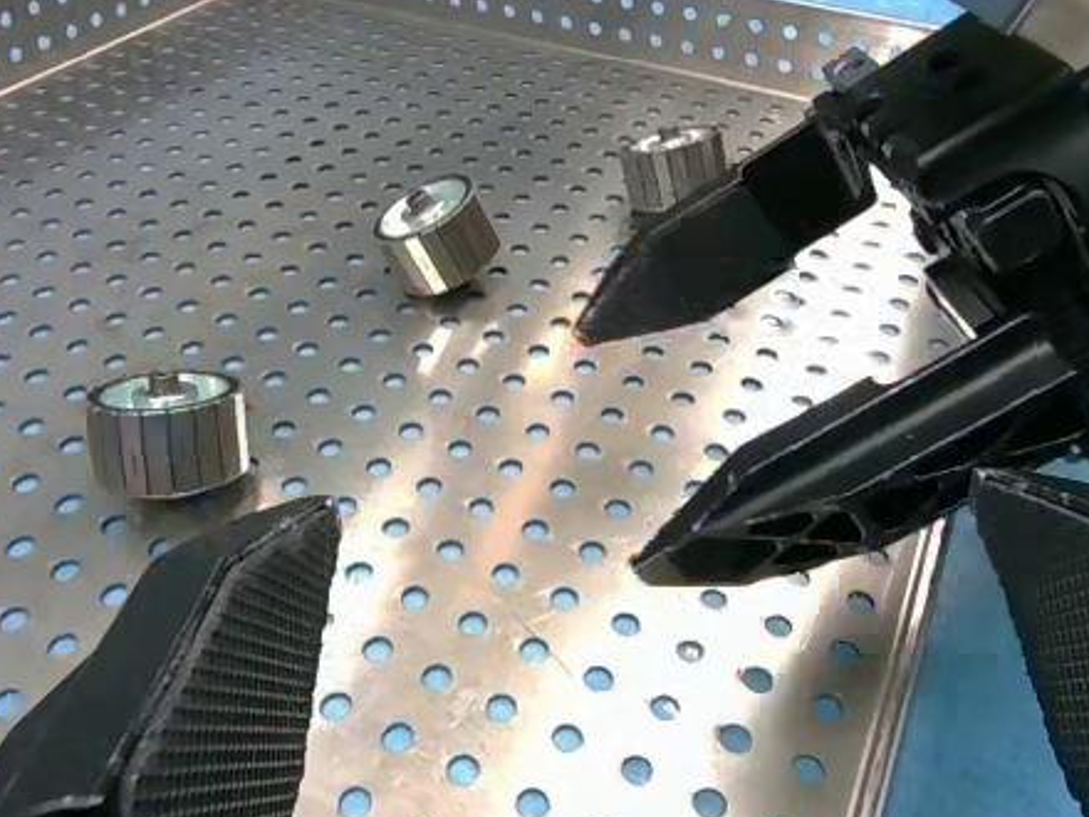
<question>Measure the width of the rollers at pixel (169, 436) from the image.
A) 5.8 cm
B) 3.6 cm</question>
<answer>B</answer>
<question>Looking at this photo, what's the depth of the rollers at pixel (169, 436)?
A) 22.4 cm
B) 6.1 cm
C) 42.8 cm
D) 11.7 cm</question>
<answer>A</answer>
